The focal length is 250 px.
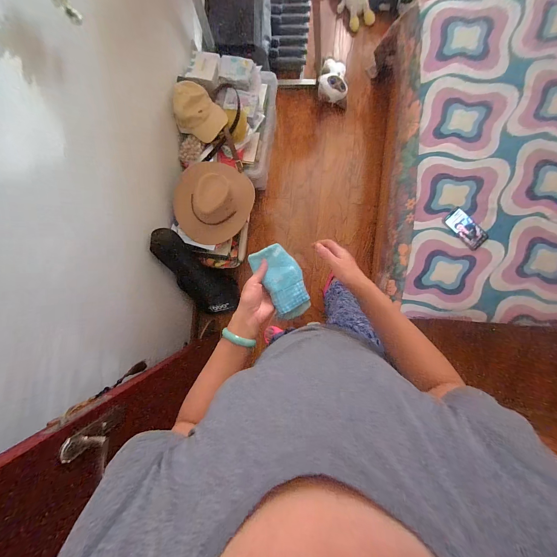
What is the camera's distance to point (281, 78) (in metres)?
1.378

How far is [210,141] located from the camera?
1.076 metres

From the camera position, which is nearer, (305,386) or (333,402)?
(333,402)

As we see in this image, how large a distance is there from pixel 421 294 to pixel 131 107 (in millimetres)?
1195

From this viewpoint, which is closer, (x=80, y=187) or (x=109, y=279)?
(x=80, y=187)

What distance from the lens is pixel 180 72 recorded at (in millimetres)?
1039

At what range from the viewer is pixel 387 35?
44.82 inches

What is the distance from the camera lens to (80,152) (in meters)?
0.676

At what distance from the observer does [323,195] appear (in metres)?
1.415

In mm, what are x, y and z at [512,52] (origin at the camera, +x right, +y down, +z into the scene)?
(835, -807, 905)

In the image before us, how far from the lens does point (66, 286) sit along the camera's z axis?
671 mm

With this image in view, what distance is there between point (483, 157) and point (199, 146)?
109.1cm

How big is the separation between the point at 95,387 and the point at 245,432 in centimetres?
77.0

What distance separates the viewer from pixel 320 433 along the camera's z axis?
23.4cm

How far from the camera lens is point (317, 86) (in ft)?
4.387

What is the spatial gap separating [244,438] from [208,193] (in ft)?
3.000

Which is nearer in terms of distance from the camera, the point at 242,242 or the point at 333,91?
the point at 242,242

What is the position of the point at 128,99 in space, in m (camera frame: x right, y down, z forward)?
(-0.483, -0.576, 0.817)

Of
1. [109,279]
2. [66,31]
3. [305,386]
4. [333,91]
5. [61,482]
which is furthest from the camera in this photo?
[333,91]

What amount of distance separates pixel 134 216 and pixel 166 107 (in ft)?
1.529

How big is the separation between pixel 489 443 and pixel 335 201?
52.42 inches

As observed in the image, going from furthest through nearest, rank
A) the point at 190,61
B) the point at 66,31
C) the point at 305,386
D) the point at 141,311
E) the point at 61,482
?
the point at 190,61
the point at 141,311
the point at 66,31
the point at 61,482
the point at 305,386

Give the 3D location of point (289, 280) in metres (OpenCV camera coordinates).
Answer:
(0.024, 0.004, 0.528)
